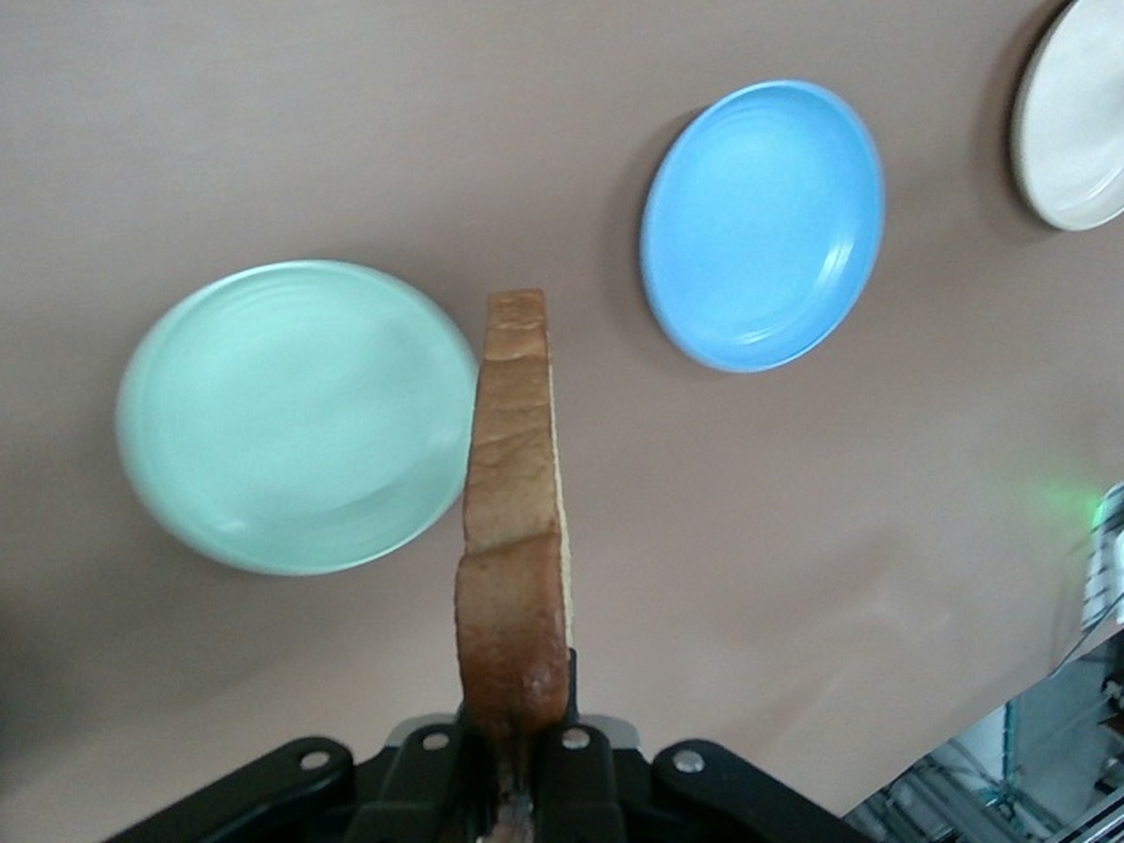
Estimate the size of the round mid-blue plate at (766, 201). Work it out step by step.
True span ≈ 19.9 cm
Edges: (763, 83), (763, 369)
Span in the image = 369 - 83 = 286 px
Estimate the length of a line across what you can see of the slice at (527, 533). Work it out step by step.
True span ≈ 1.8 cm
Edges: (465, 535), (564, 532)
Span in the image = √((564 - 465)² + (535 - 532)²) = 99 px
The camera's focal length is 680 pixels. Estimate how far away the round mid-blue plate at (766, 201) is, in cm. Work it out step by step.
Distance = focal length × true span / span in the image = 680 × 19.9 / 286 = 47.3 cm
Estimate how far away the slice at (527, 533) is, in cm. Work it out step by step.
Distance = focal length × true span / span in the image = 680 × 1.8 / 99 = 12.4 cm
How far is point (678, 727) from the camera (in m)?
0.669
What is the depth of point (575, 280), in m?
0.466
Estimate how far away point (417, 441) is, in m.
0.460
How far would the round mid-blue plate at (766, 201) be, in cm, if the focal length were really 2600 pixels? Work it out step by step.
Distance = focal length × true span / span in the image = 2600 × 19.9 / 286 = 180.9 cm
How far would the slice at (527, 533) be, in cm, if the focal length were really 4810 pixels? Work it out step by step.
Distance = focal length × true span / span in the image = 4810 × 1.8 / 99 = 87.5 cm
